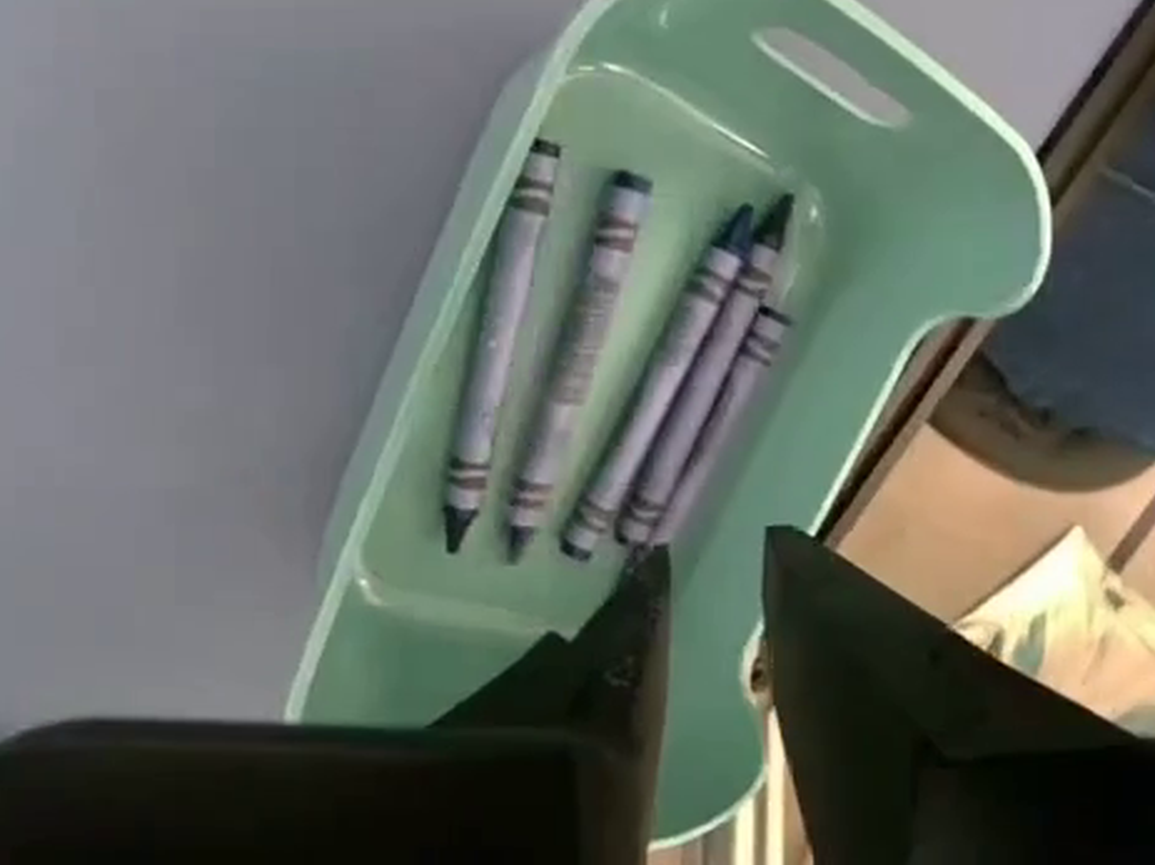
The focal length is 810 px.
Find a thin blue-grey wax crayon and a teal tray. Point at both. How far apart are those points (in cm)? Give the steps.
Thin blue-grey wax crayon: pixel (522, 225), depth ≈ 16.5 cm
Teal tray: pixel (722, 81), depth ≈ 15.9 cm
Difference in the image plane ≈ 4.8 cm
Depth difference = 16.5 − 15.9 = 0.6 cm
Distance = √(difference in the image plane² + depth difference²) = √(4.8² + 0.6²) = 4.8 cm
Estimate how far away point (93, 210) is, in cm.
14.1
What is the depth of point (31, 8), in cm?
12.8
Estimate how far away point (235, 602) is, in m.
0.179
